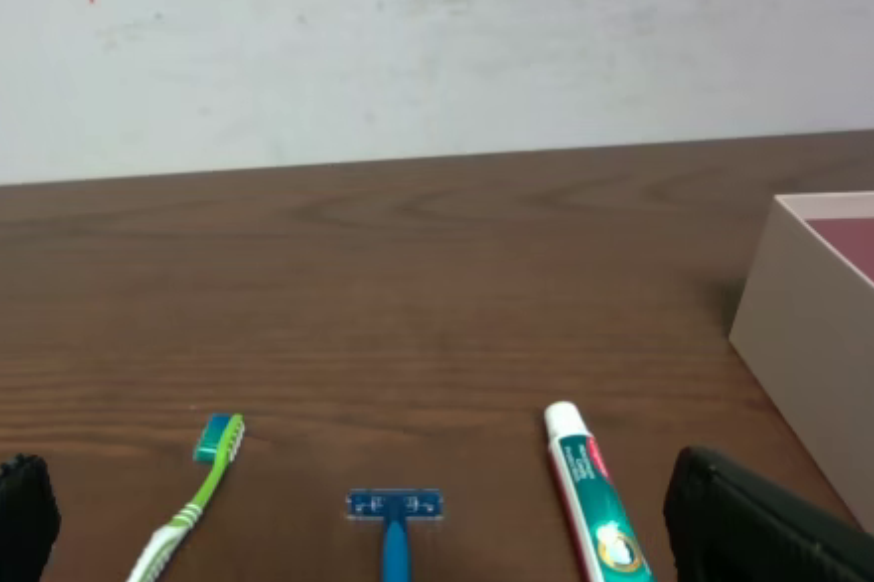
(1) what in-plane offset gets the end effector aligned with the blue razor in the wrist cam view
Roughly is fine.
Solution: right by 2 centimetres, then down by 15 centimetres
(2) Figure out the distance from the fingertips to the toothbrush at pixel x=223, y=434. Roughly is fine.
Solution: 24 centimetres
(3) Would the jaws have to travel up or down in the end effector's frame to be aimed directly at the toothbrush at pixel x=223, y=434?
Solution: down
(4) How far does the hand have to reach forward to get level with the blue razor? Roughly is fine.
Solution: 13 centimetres
